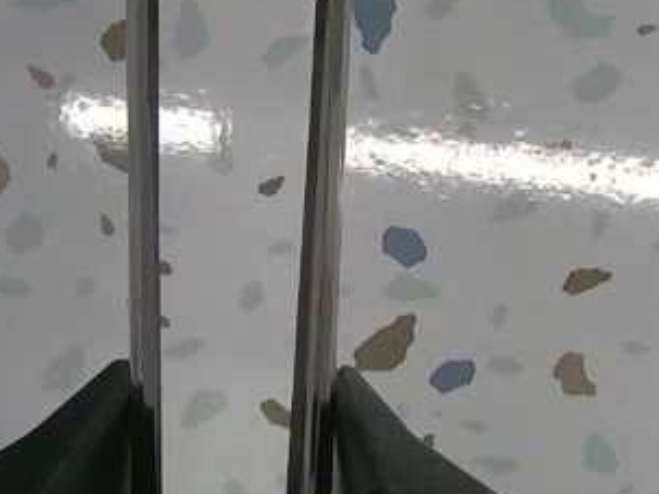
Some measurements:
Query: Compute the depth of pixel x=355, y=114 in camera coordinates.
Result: around 25.2 cm
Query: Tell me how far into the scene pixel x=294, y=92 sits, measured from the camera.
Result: around 24.9 cm
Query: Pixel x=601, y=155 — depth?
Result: around 25.9 cm
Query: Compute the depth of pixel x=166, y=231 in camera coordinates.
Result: around 26.6 cm
